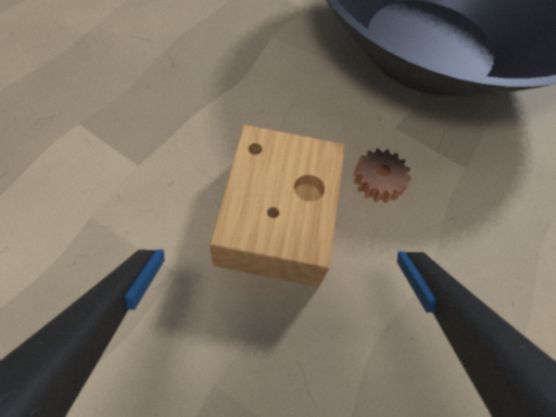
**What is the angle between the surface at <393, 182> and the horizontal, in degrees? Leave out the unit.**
0

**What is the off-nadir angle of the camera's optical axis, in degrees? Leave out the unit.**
29

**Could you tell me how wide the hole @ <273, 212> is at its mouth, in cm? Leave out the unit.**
0.5

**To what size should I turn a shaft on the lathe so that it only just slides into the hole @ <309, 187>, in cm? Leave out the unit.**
1.4

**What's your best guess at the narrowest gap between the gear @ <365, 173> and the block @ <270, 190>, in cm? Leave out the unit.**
0.9

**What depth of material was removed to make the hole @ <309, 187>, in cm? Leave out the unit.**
0.8

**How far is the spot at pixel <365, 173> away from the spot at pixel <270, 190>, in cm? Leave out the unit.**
5.5

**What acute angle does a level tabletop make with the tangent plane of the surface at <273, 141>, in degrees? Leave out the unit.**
0

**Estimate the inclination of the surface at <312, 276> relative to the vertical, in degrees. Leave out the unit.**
0

